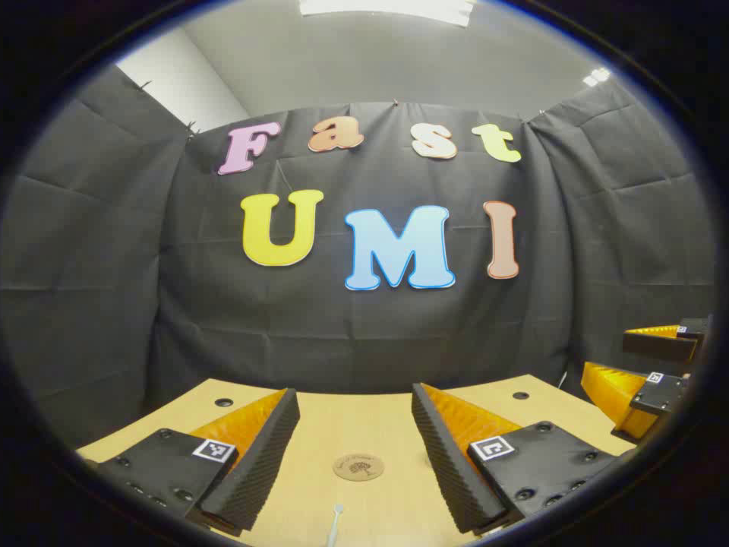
> Camera distance of pixel [508, 376] in centimeters?
Roughly 87.1 cm from the viewpoint.
> Under 120 cm from the camera, pixel [292, 258]? (yes/no)
Yes
> Say whether pixel [345, 278] is located less than 60 cm from the camera that shot this. (yes/no)
No
> Pixel [459, 365] — depth in centimeters?
Looks like 87.7 cm.
> What's the depth of pixel [544, 257] in this frame in centimeters?
Close to 88.2 cm.
> Please report the distance between the lens and pixel [460, 340]. Report lengths in centimeters.
The depth is 88.6 cm.
